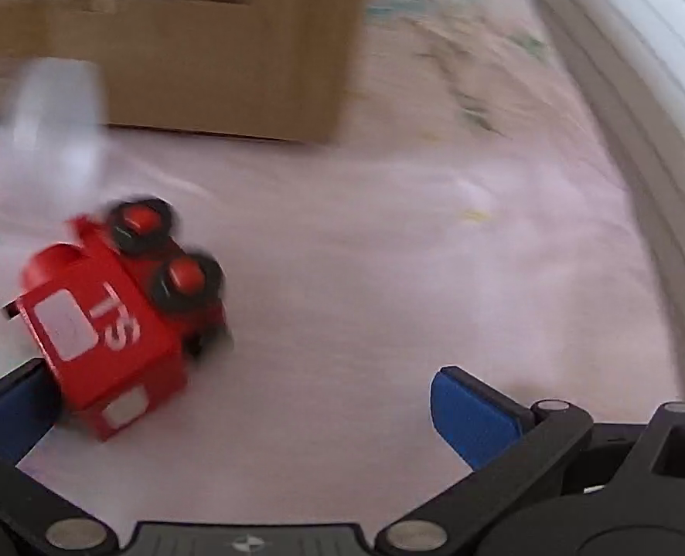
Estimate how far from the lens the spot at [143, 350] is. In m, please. I'd say 0.119 metres.
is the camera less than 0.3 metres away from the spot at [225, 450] Yes.
